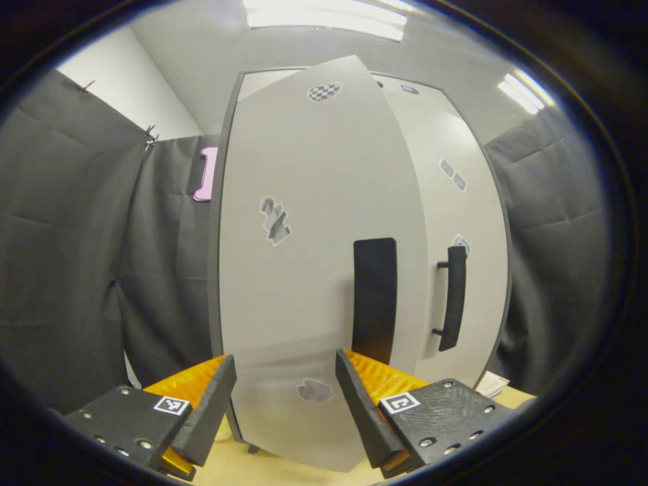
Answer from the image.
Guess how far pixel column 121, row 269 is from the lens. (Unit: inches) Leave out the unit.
24.9
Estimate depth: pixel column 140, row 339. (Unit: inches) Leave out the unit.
23.4
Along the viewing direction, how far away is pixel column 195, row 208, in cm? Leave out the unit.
83.4
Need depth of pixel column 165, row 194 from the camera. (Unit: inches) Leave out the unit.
31.6
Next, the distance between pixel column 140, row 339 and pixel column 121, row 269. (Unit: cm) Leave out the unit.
37.2
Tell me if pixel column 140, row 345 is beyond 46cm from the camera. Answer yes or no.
Yes.
